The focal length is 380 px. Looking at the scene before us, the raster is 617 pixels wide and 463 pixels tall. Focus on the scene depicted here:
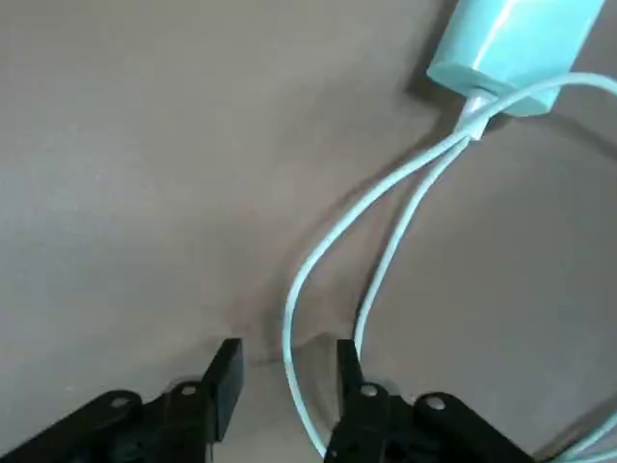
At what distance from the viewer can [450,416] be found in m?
0.095

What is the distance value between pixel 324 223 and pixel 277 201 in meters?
0.021

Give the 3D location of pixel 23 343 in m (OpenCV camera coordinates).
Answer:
(-0.123, 0.046, 0.159)

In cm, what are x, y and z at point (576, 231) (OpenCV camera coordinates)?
(11.7, -0.3, 16.2)

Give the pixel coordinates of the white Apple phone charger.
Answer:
(511, 43)

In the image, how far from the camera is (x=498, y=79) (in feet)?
0.401

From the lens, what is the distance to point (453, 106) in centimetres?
14.8

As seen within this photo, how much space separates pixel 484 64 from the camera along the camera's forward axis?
12.0 cm

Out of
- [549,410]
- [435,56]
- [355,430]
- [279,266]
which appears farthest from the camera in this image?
[549,410]

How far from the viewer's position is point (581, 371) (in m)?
0.179

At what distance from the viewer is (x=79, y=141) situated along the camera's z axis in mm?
142

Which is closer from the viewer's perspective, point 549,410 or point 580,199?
point 580,199

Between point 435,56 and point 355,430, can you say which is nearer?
point 355,430

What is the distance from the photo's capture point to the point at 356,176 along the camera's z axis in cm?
15.1

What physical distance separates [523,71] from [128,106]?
5.53 inches

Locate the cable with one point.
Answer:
(394, 238)

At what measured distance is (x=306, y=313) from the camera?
16.3cm

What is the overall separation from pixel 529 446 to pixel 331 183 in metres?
0.167

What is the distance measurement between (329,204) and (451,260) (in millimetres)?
59
